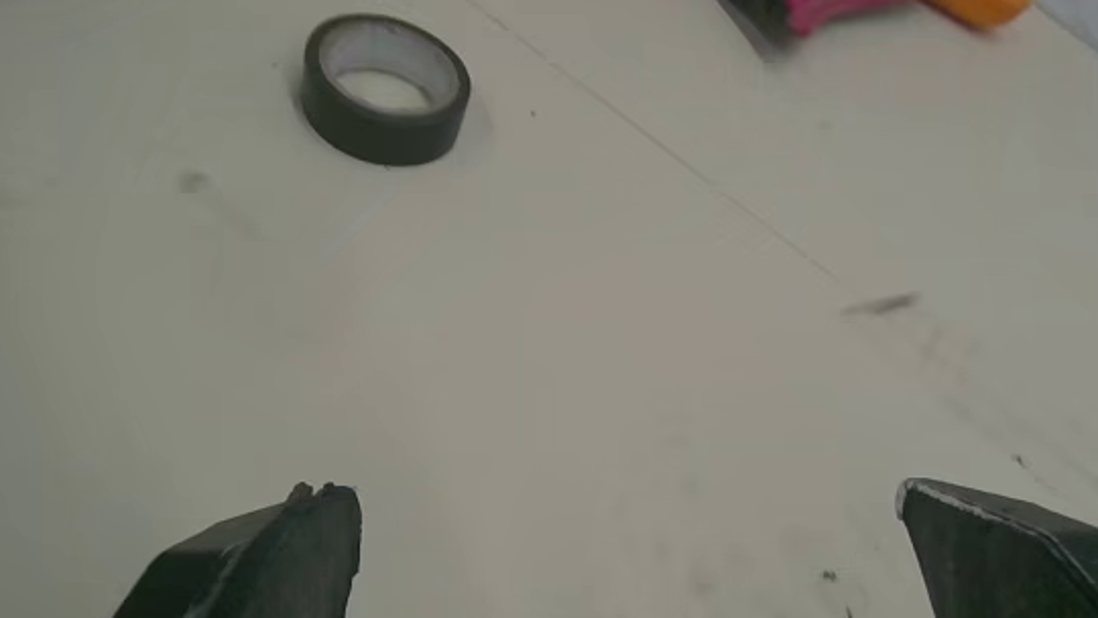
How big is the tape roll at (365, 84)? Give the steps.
Real span ~ 4.8 cm
Opposite edges: (306, 66), (462, 114)
Span in pixels = sqrt((462 - 306)**2 + (114 - 66)**2) = 163 px
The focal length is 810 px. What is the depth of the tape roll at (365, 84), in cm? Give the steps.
Distance from the camera = focal length * real span / span in pixels = 810 * 4.8 / 163 = 23.9 cm
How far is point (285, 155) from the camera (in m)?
0.238
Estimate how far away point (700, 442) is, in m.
0.234
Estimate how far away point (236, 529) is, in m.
0.077
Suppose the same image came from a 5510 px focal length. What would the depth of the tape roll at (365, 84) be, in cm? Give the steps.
Distance from the camera = focal length * real span / span in pixels = 5510 * 4.8 / 163 = 162.3 cm
